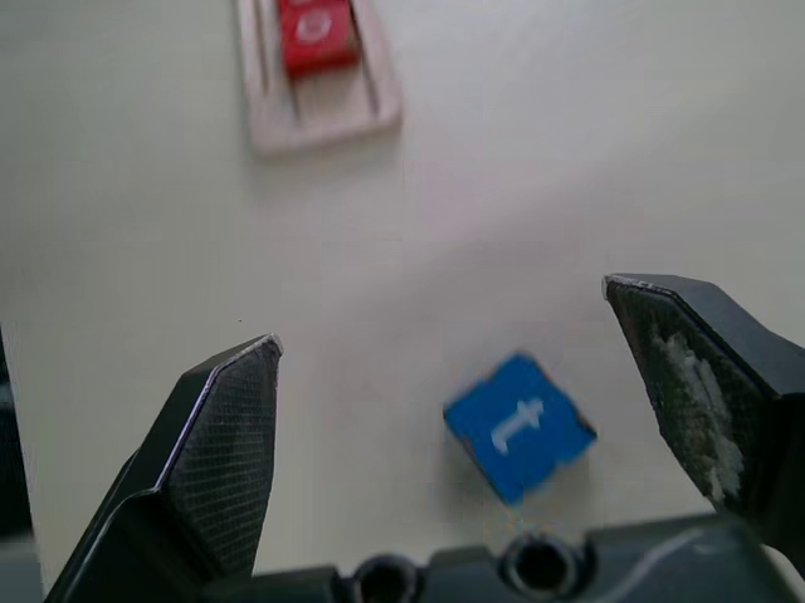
Down or up in the picture: which way must the blue block located at (518,426) go to end up at the red block located at (320,37)? -> up
Which side of the image would the blue block located at (518,426) move toward on its way to the red block located at (320,37), the left or the right? -> left
If the red block located at (320,37) stays put, does the blue block located at (518,426) need a nudge closer to the camera or farther from the camera to meet it? -> farther
Is the blue block located at (518,426) too wide to fit between gripper fingers that open to 0.046 m? (Y/N) -> N.
